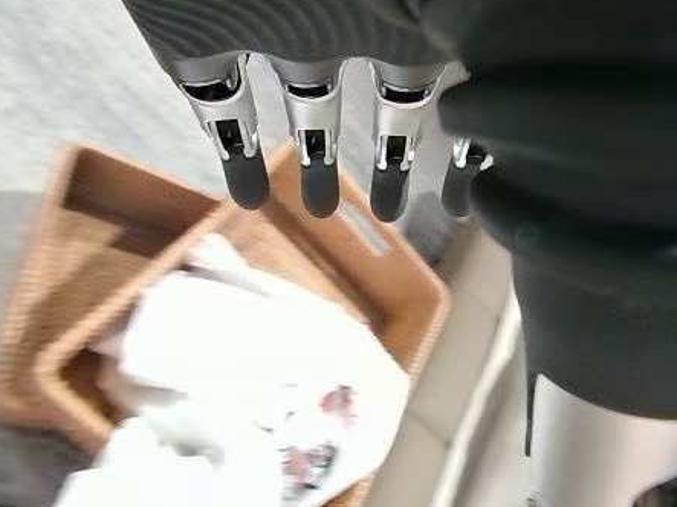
Measured point to point, the surface at (197, 406) and the surface at (586, 437) are 33.2 cm apart.
The surface at (197, 406) and the surface at (633, 506) differ in depth, and the closer of them is the surface at (633, 506).
The distance of the surface at (404, 185) from the surface at (142, 43) is about 71.0 cm.
The surface at (142, 43) appears at a camera distance of 74.1 cm.
